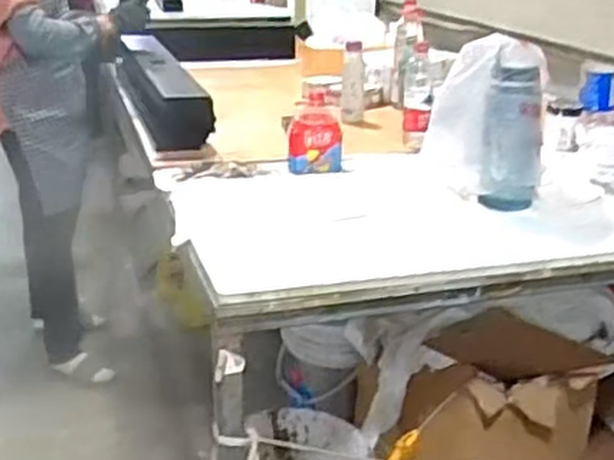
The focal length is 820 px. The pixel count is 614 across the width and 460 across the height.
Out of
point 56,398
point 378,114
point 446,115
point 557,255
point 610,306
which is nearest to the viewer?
point 557,255

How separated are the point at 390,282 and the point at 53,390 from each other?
5.035ft

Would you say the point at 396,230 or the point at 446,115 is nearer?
the point at 396,230

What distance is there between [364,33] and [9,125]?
3.648ft

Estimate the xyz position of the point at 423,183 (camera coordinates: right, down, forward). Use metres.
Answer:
(0.219, -0.088, 1.546)

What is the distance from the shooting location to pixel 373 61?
2311mm

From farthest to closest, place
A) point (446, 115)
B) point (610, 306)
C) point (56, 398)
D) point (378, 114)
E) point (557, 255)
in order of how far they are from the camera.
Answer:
point (56, 398), point (378, 114), point (610, 306), point (446, 115), point (557, 255)

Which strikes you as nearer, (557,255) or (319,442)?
(557,255)

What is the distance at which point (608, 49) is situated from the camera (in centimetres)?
233.0

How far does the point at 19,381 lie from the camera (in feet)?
8.003

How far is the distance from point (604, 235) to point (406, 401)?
1.771 ft

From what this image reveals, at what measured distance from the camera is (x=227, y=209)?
1.434 meters

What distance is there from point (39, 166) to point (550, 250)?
1.647 meters

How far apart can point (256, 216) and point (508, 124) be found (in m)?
0.461

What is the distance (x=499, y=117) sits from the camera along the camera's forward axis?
55.69 inches

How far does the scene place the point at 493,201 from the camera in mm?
1526

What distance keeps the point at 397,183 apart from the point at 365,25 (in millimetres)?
1207

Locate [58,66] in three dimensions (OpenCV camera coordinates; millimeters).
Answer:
(-709, -465, 2327)

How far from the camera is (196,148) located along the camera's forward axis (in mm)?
1762

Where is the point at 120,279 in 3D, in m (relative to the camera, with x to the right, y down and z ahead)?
(-0.662, 0.176, 2.895)

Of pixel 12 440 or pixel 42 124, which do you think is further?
pixel 42 124

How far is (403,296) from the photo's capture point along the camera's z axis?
3.903 feet

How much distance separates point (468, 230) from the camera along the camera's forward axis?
1332 mm
